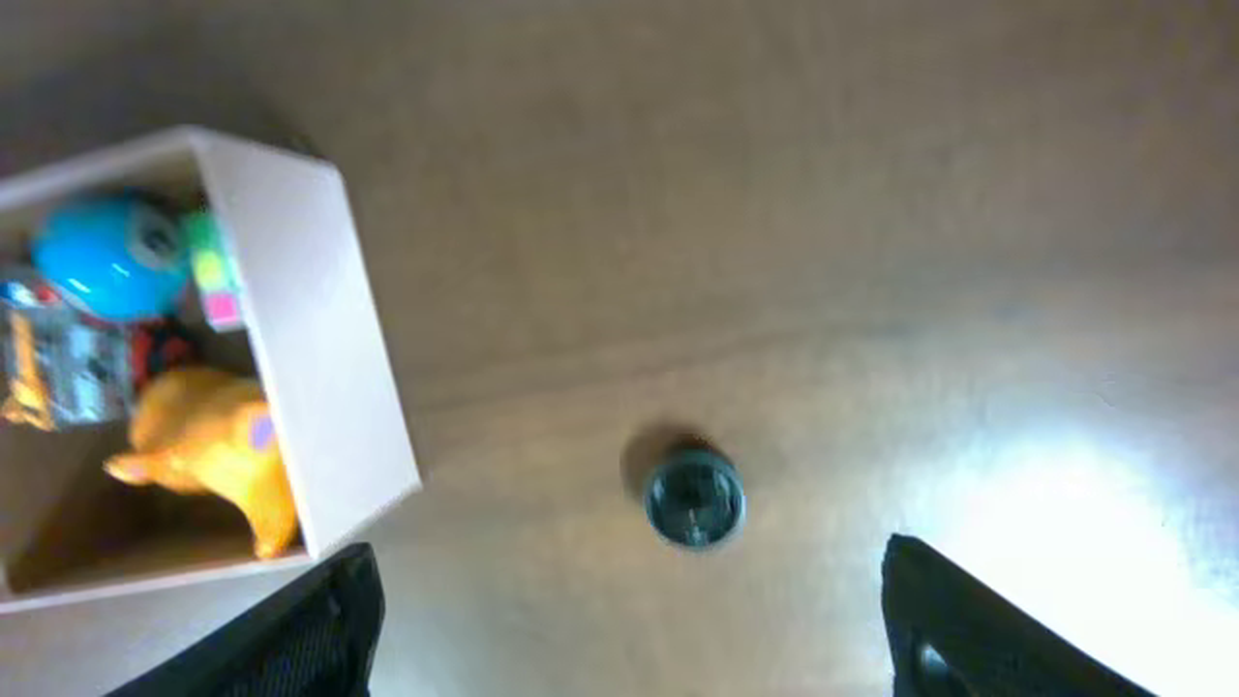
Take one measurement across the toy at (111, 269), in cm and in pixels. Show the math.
Actual span ~ 5.7 cm
Opposite edges: (101, 197), (119, 320)
Apparent span = sqrt((119 - 101)**2 + (320 - 197)**2) = 124 px
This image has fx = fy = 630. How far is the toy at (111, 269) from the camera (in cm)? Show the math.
Distance = focal length * actual span / apparent span = 630 * 5.7 / 124 = 29.0 cm
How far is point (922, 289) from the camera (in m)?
0.319
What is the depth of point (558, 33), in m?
0.330
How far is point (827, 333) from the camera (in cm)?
32.8
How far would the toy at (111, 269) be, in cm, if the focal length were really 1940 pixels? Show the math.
Distance = focal length * actual span / apparent span = 1940 * 5.7 / 124 = 89.2 cm
